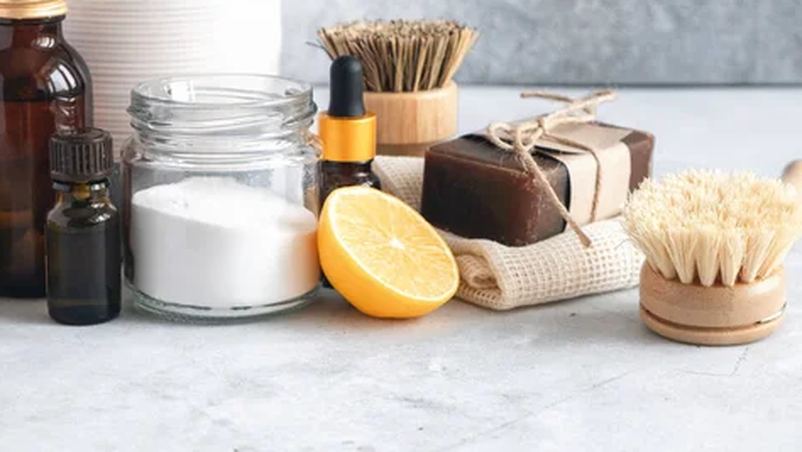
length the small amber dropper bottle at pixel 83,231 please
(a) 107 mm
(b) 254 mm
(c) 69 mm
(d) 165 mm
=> c
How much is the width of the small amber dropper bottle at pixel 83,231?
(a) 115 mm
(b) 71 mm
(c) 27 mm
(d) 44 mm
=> c
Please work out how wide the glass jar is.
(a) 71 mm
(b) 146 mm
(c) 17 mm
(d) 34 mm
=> a
